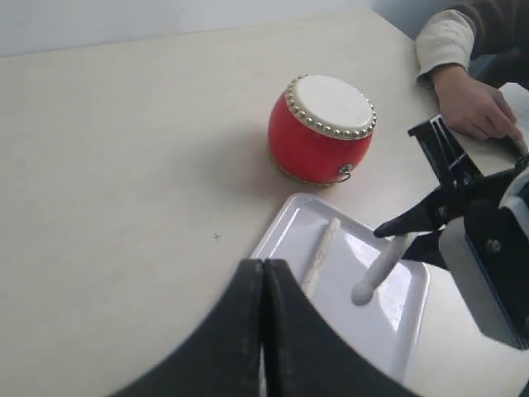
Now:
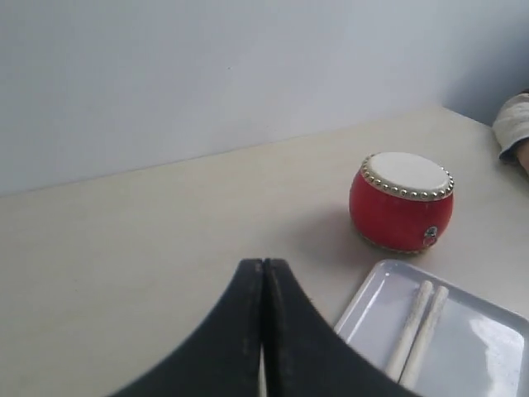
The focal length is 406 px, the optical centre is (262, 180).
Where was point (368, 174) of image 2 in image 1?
[292, 103]
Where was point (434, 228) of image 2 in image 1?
[349, 166]
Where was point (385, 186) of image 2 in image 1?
[309, 120]
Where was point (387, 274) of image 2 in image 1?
[298, 208]
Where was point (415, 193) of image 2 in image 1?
[338, 131]
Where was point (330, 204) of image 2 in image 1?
[247, 123]
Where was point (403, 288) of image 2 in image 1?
[312, 224]
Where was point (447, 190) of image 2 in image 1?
[369, 128]
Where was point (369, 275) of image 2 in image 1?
[282, 209]
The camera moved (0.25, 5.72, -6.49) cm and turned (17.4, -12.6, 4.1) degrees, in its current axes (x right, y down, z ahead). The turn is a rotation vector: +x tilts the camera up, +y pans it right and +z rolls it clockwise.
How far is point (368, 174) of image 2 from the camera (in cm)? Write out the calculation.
In image 1: (292, 103)
Lens distortion: small
Corrected for the turn = (292, 103) rotated by (-17.4, 12.6, -4.1) degrees = (383, 222)
Parallax in y = 222 - 174 = 48 px
Pixels from centre = 222 - 180 = 42 px
Depth = (focal length * move down - pixels from centre * move ahead) / parallax = (406 * 5.72 - 42 * (-6.49)) / 48 = (2322.32 - (-272.58)) / 48 = 2594.9 / 48 = 54.1 cm
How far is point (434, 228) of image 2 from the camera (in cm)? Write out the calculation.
In image 1: (349, 166)
Lens distortion: small
Corrected for the turn = (349, 166) rotated by (-17.4, 12.6, -4.1) degrees = (458, 286)
Parallax in y = 286 - 228 = 58 px
Pixels from centre = 286 - 180 = 106 px
Depth = (focal length * move down - pixels from centre * move ahead) / parallax = (406 * 5.72 - 106 * (-6.49)) / 58 = (2322.32 - (-687.94)) / 58 = 3010.26 / 58 = 51.9 cm
